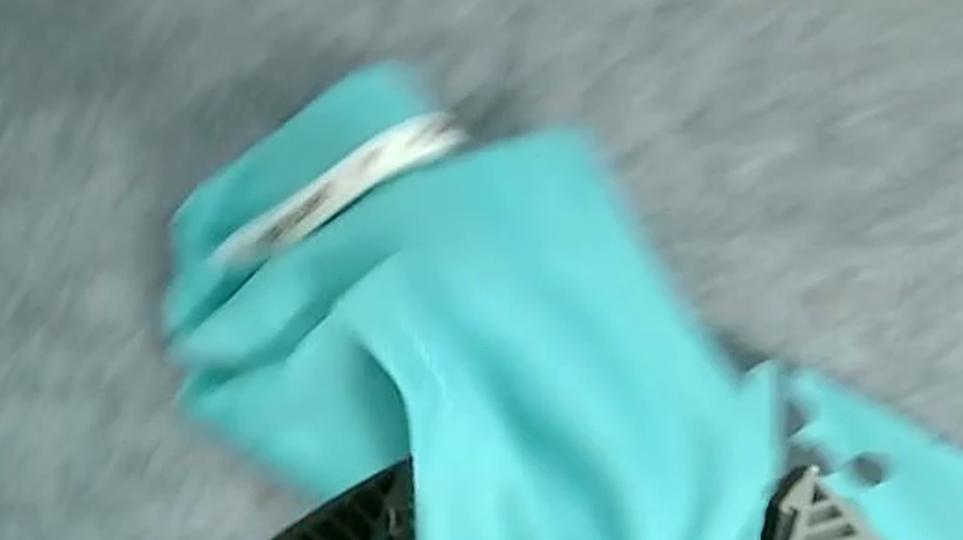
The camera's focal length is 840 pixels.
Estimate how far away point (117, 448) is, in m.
0.231
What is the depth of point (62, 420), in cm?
23.0
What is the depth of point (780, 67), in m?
0.210
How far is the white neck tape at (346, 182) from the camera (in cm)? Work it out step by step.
Actual size ≈ 7.2 cm
Edge pixels: (213, 263), (451, 122)
Size in the image = √((451 - 213)² + (263 - 122)²) = 277 px
Depth = focal length × actual size / size in the image = 840 × 7.2 / 277 = 21.8 cm
